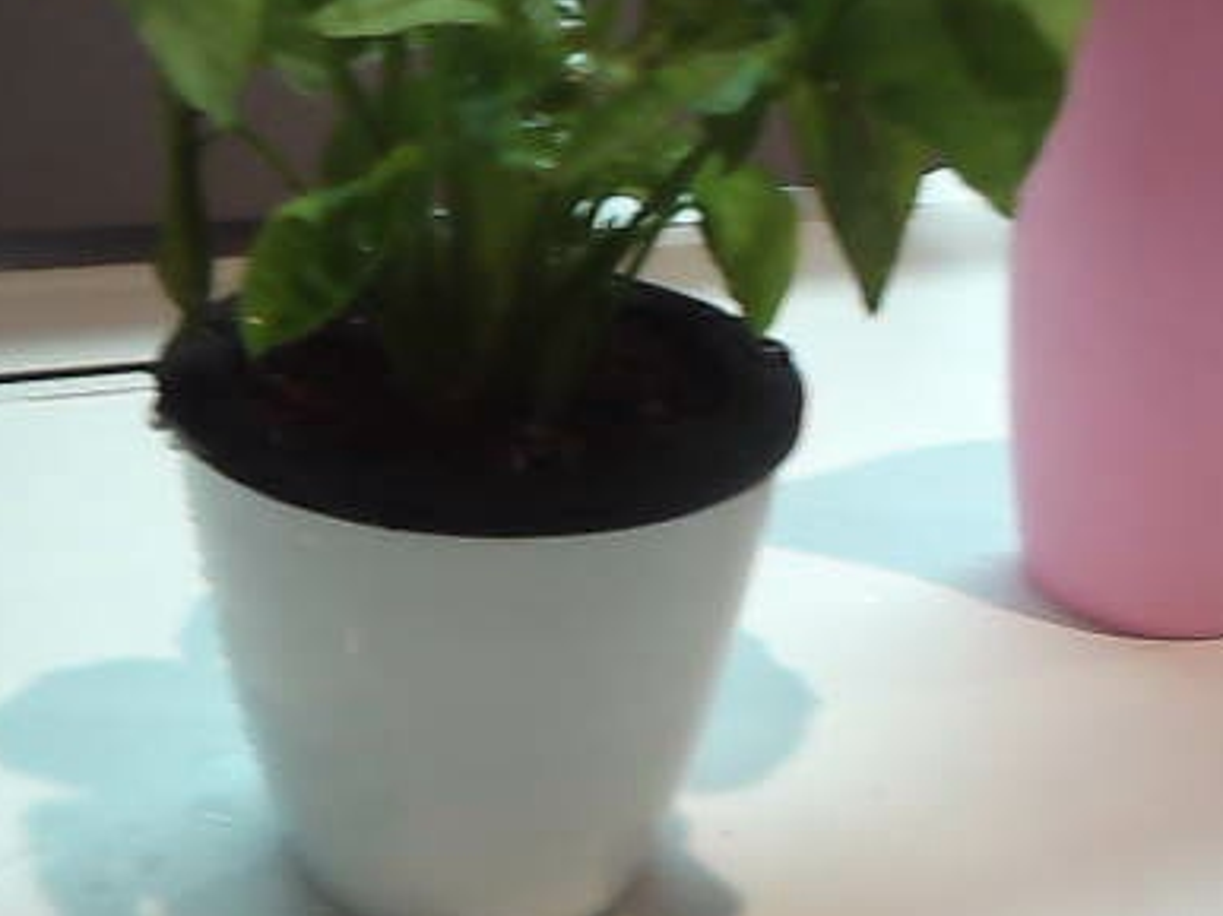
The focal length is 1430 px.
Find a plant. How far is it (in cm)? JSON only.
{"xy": [543, 93], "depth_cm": 21.8}
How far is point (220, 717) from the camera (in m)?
0.400
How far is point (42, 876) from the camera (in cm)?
34.4
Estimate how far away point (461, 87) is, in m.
0.216
